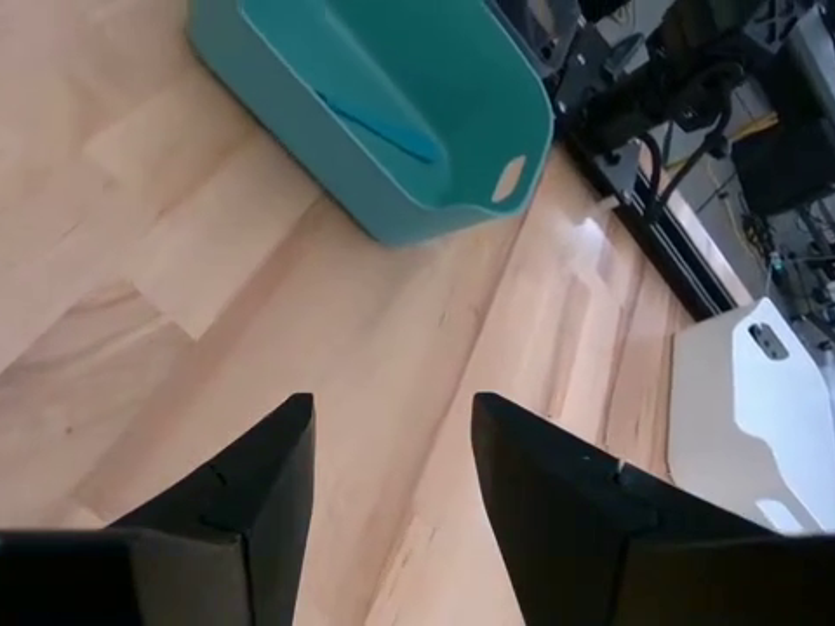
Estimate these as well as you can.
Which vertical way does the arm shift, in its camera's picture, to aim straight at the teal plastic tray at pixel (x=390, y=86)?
up
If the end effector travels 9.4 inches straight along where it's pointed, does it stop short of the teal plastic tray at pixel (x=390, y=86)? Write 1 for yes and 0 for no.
1
